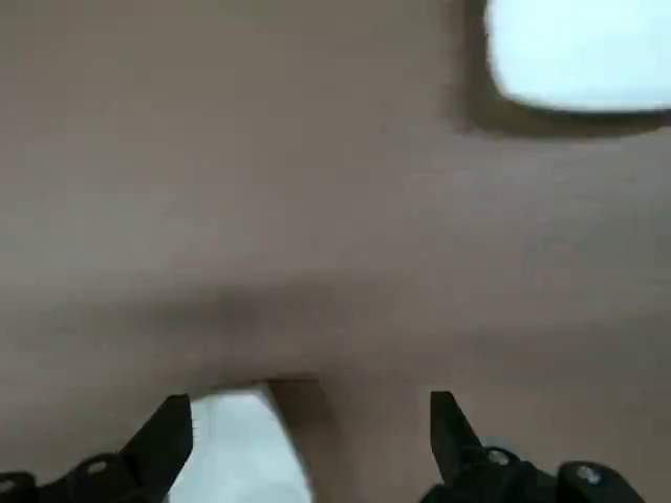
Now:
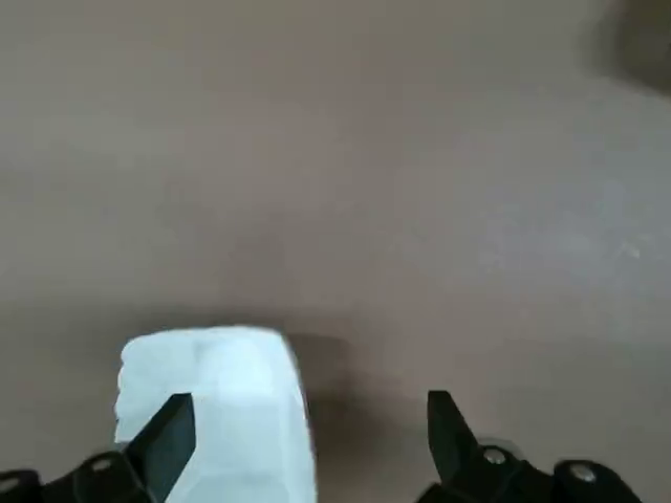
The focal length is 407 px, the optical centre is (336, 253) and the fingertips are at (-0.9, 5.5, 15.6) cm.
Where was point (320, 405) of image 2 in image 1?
[309, 419]
